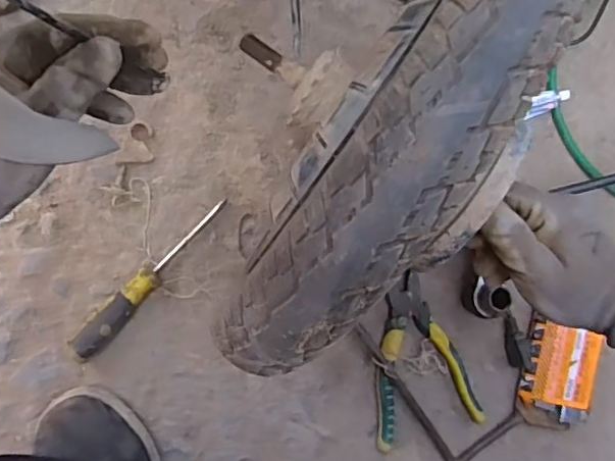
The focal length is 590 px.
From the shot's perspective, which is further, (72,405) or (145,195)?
(145,195)

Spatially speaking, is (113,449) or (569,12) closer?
(569,12)

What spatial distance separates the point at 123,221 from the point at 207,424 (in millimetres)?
206

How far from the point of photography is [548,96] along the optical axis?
2.037ft

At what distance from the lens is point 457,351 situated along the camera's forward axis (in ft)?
1.979

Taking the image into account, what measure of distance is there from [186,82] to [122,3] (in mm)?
92

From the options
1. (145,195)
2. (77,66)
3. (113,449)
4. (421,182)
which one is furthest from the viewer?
(145,195)

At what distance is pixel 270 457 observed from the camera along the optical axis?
0.576 metres

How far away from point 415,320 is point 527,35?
39.8cm

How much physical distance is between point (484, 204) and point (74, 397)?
0.379 meters

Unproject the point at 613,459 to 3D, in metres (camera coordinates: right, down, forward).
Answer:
(0.339, 0.254, 0.664)

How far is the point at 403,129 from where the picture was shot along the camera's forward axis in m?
0.236

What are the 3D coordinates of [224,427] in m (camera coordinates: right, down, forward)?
(-0.079, 0.188, 0.563)

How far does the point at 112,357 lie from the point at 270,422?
16.3 centimetres

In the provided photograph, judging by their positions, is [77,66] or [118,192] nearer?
[77,66]

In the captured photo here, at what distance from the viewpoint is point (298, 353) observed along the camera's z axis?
29.6cm

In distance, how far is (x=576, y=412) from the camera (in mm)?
636

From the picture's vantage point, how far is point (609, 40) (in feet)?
2.123

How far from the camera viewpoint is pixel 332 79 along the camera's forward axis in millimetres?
382

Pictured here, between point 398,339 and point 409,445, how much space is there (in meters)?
0.115

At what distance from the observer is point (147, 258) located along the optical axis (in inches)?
21.56

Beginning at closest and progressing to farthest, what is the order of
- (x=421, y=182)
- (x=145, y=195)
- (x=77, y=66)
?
(x=421, y=182) → (x=77, y=66) → (x=145, y=195)

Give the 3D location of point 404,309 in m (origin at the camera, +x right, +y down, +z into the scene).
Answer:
(0.096, 0.079, 0.591)
